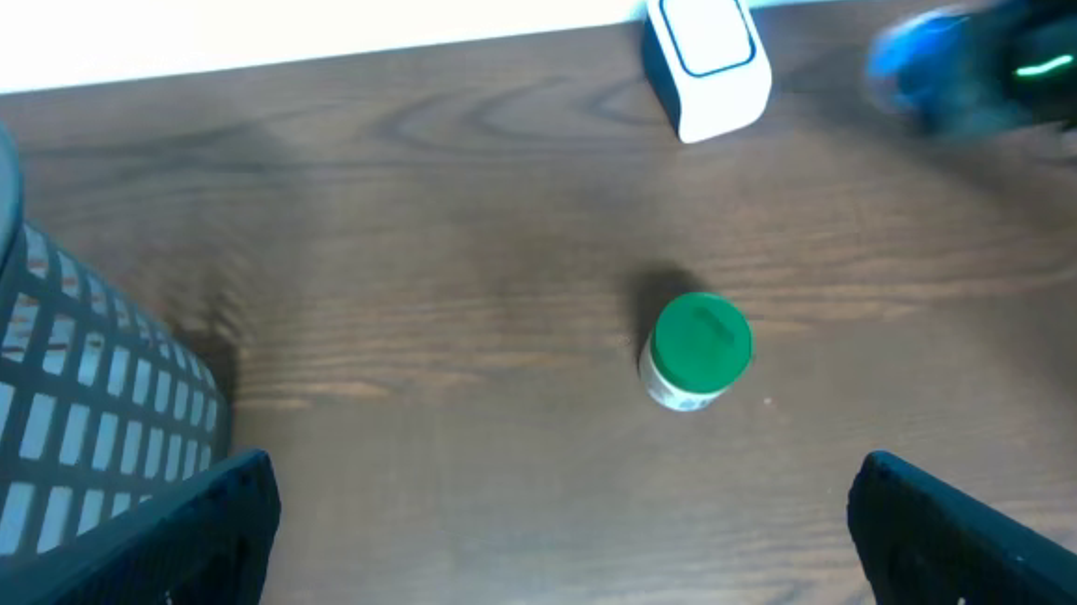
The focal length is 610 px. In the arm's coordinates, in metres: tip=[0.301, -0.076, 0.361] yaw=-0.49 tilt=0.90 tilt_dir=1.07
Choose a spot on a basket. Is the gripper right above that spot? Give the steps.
Basket: pixel (94, 408)
Spot straight below the gripper: (544, 539)
Error right in the image ≈ -0.218 m
Error up in the image ≈ 0.050 m
Image right, in the arm's axes = (cos(yaw), sin(yaw)) = (cos(-0.49), sin(-0.49)) = (0.882, -0.471)
Image up, in the arm's axes = (-sin(yaw), cos(yaw)) = (0.471, 0.882)
Move = error right * image right + error up * image up = -0.218 * (0.882, -0.471) + 0.050 * (0.471, 0.882) = (-0.169, 0.147) m
Target = tip + move = (0.301, -0.076) + (-0.169, 0.147) = (0.132, 0.071) m
Distance to move = sqrt((-0.169)^2 + 0.147^2) = 0.224 m
Lined up (within 0.02 m)? 0.224 >= 0.02, so no
